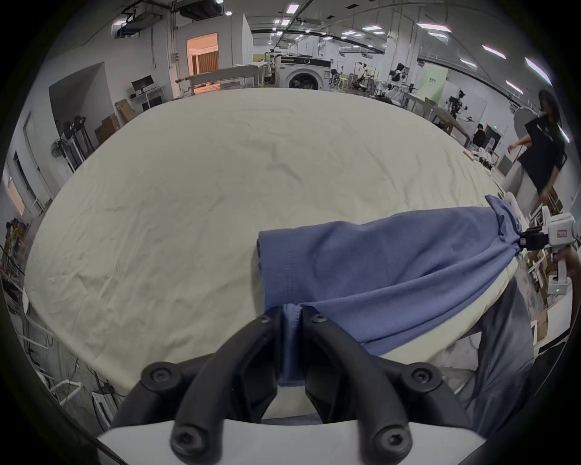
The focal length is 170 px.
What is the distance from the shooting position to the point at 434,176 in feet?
0.883

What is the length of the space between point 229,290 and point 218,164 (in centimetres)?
18.3

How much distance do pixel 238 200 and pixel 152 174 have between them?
0.574 ft

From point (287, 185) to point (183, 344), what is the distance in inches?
7.60

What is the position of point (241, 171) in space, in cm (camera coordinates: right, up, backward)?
(-6.6, 8.2, -21.2)

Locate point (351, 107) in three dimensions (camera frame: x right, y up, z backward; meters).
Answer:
(0.234, 0.488, -0.521)

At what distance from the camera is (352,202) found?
0.194 metres

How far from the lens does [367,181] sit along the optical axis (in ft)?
0.729

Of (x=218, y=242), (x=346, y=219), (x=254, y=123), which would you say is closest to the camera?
(x=218, y=242)

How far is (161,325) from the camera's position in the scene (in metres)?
0.102

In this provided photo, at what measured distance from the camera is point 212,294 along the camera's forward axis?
12.0 cm

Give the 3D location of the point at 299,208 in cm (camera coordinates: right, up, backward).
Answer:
(0.9, 2.6, -17.9)

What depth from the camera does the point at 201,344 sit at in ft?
0.327

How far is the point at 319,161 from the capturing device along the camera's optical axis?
23.9 cm

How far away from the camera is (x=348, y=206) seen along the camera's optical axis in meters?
0.189

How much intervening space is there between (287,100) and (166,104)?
2.599 feet

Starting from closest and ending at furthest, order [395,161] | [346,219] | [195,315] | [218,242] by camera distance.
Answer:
1. [195,315]
2. [218,242]
3. [346,219]
4. [395,161]

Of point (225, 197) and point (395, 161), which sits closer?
point (225, 197)

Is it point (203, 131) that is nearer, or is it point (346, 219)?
point (346, 219)

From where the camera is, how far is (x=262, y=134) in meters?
0.286

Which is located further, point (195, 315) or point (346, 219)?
point (346, 219)

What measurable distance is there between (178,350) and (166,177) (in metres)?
0.225

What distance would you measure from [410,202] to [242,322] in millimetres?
252
